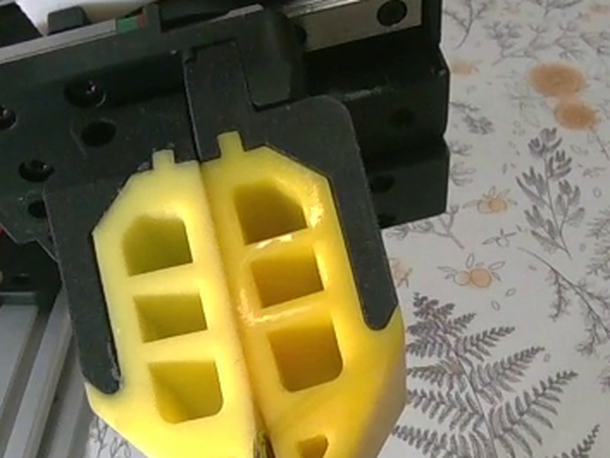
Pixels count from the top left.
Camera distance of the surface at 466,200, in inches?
It's about 15.9 inches away.
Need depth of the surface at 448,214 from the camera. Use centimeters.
About 39.6 centimeters.
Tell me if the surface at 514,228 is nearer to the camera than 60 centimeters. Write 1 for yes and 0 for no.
1
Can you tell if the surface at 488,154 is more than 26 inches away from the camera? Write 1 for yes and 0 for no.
0
